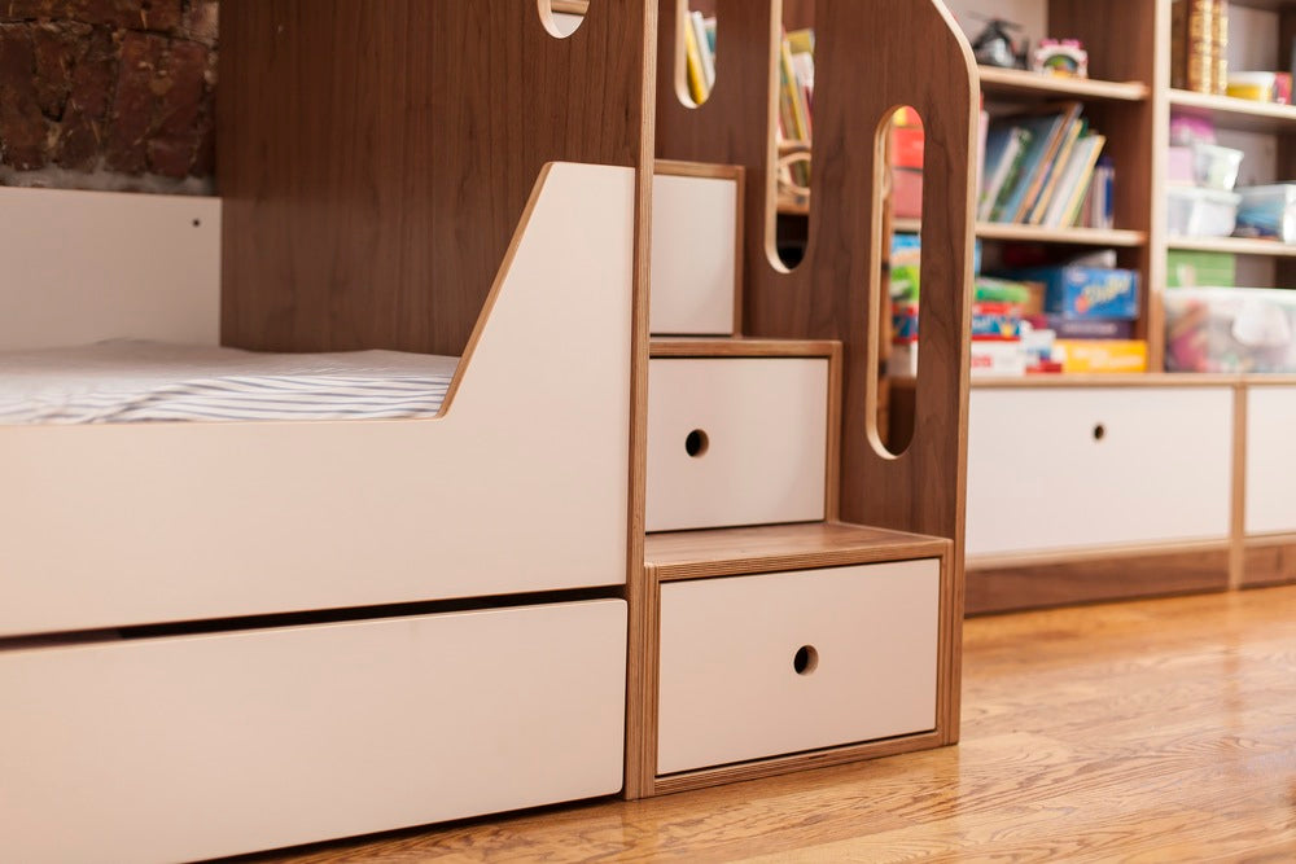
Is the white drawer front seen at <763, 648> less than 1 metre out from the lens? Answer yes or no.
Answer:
No
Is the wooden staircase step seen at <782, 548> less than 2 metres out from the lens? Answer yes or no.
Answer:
No
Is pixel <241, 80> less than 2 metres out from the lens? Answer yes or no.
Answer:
No
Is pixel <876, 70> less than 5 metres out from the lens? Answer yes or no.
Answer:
Yes
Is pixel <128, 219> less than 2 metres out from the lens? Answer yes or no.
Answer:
No
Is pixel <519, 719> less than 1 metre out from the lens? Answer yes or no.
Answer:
No
